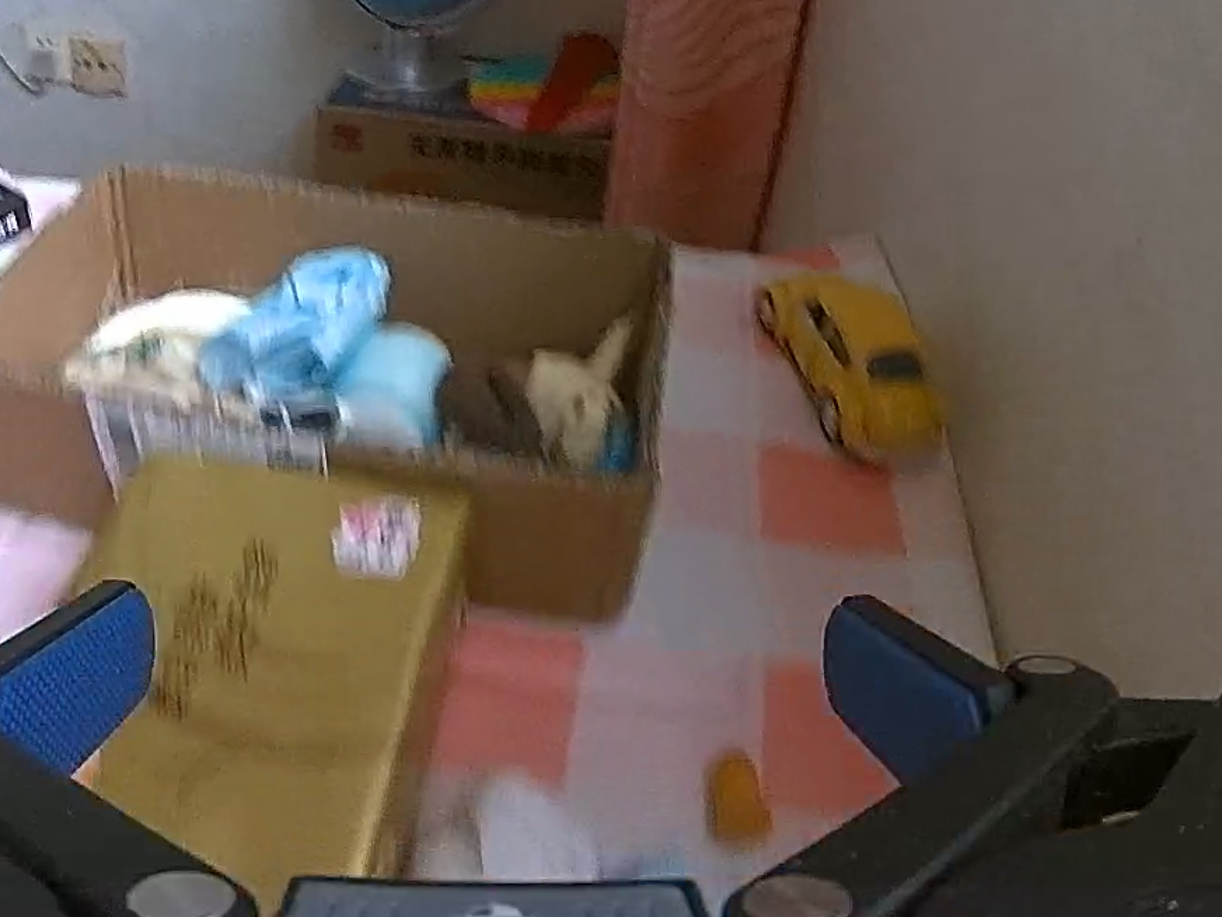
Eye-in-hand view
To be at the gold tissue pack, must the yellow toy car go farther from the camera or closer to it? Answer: closer
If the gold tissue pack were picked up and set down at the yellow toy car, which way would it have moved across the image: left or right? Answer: right
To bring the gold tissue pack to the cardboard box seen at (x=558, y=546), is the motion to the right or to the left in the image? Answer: right
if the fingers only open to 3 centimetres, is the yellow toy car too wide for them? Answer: Yes.
